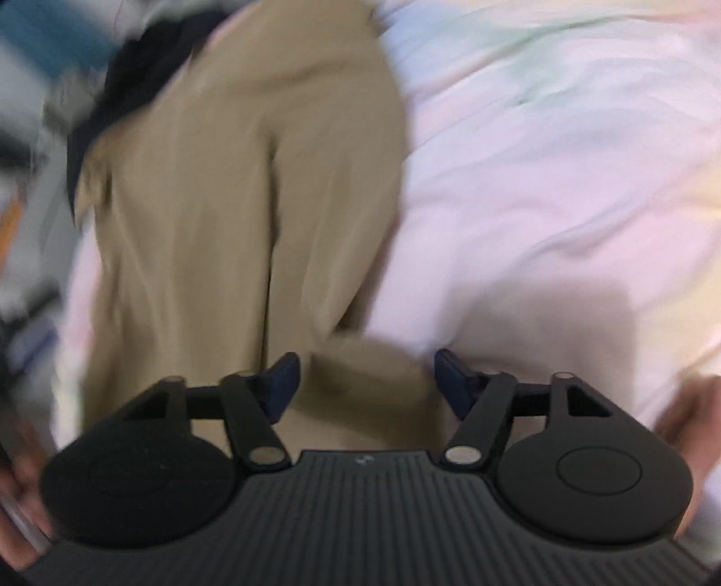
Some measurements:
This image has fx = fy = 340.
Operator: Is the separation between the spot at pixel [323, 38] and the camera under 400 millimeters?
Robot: Yes
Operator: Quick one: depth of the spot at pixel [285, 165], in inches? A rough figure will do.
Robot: It's about 9 inches away.
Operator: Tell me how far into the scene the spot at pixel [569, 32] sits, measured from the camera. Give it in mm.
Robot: I'd say 180 millimeters.
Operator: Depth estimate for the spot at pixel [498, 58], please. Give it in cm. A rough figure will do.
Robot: 20 centimeters, roughly.
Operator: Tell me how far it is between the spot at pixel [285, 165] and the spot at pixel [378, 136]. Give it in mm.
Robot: roughly 68 millimeters
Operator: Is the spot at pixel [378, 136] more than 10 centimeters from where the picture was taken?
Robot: Yes
